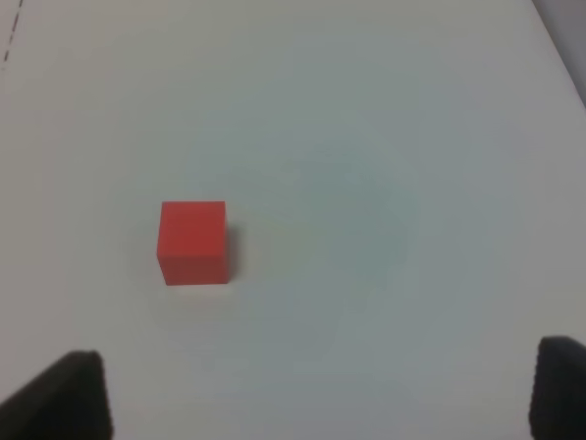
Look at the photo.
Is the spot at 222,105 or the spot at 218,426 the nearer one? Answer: spot at 218,426
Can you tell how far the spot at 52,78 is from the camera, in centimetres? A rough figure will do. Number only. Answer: 50
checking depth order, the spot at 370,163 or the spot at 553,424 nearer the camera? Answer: spot at 553,424
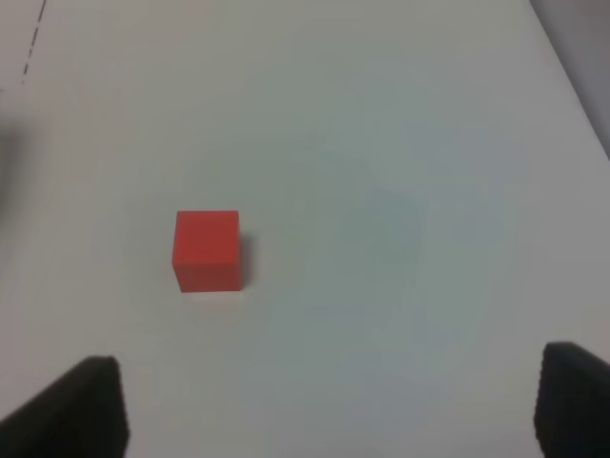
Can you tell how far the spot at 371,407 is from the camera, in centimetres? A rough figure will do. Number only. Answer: 36
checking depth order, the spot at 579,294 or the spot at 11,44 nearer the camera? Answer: spot at 579,294
